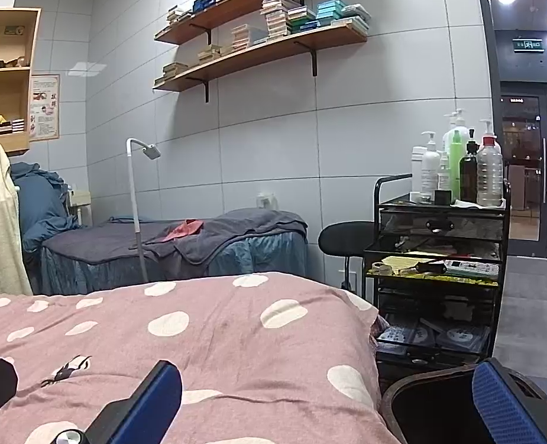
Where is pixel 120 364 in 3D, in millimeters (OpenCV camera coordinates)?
(-214, 184, 437)

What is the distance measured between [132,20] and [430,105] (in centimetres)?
229.1

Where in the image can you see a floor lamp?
(135, 200)

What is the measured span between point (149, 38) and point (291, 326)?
2.42 m

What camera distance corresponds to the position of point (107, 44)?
2.59m

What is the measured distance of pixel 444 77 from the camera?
117.8 centimetres

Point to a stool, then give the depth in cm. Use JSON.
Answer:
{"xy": [346, 237], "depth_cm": 131.0}

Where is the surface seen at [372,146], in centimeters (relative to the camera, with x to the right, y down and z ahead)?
(38.8, -30.8, 139.8)

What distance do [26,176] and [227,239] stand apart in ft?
7.07

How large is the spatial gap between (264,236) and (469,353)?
0.78 meters

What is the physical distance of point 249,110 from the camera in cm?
175.3

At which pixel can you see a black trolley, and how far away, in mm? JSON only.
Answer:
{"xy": [440, 258], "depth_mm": 718}

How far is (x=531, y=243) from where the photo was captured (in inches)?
139.33

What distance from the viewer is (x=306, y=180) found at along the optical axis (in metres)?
1.61

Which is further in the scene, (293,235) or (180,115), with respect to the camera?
(180,115)

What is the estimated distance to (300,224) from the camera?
57.92 inches

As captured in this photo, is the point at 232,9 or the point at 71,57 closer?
the point at 232,9

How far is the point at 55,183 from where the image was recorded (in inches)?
100.58

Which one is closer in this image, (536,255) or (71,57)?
(71,57)

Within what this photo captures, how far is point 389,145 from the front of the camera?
4.438 ft
